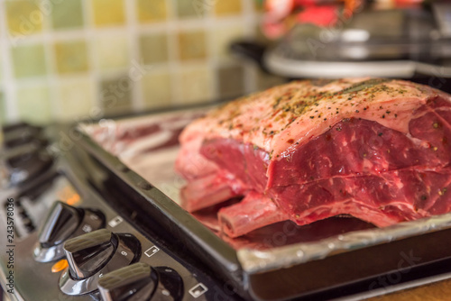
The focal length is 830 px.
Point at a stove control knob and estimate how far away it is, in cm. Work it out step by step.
Location: (96, 259)
Edge pixels: (59, 281), (133, 236)
Size in pixels = sqrt((133 - 59)^2 + (281 - 236)^2) = 87 px
Physical size ≈ 4.5 cm
Distance = focal length * physical size / size in pixels = 830 * 4.5 / 87 = 42.9 cm
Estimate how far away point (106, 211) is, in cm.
48.8
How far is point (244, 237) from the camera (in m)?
0.466
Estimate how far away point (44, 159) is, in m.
0.558
